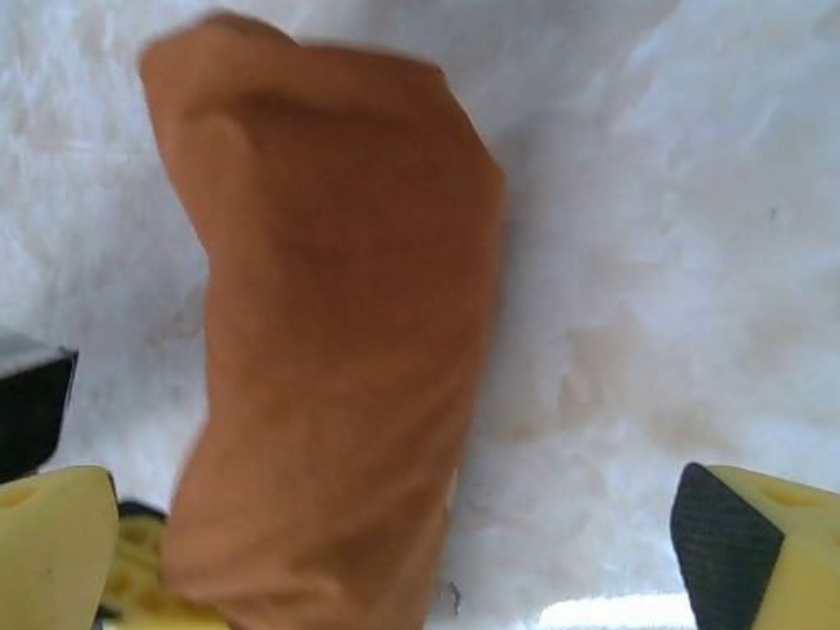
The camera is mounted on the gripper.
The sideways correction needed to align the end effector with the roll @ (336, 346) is 1.6 centimetres to the left.
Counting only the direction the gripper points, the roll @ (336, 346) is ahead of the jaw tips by 7.4 centimetres.
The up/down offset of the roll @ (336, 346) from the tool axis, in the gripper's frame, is 2.3 centimetres down.
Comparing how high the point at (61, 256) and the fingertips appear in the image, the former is higher.
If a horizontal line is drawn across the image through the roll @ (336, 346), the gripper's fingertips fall below it.
